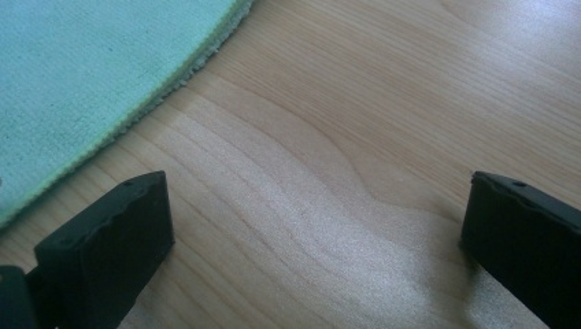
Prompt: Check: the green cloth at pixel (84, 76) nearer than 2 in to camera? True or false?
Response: False

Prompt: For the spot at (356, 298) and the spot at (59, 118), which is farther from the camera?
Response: The spot at (59, 118)

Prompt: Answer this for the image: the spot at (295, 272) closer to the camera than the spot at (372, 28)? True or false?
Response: True

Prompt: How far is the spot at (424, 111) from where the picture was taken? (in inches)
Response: About 4.7 in

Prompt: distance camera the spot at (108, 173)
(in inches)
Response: About 4.2 in

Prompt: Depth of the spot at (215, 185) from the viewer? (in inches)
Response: About 4.1 in

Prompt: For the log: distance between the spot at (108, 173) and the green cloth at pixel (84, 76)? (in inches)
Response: About 2.0 in

